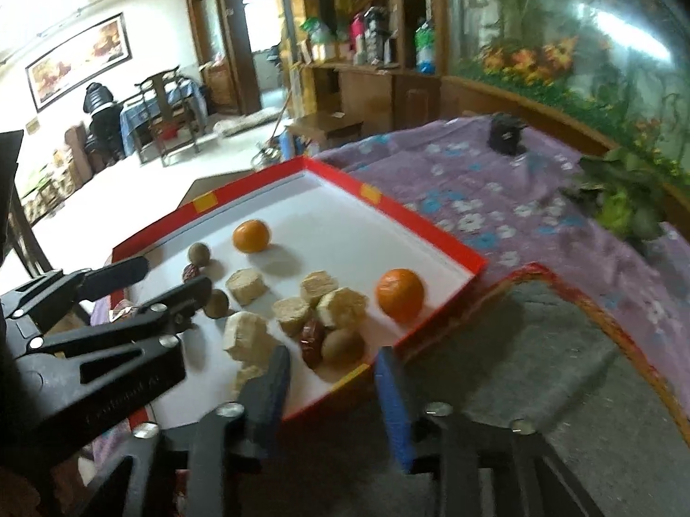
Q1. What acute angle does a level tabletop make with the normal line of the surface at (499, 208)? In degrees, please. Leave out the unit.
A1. 90

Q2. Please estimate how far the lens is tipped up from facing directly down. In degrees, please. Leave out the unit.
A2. 47

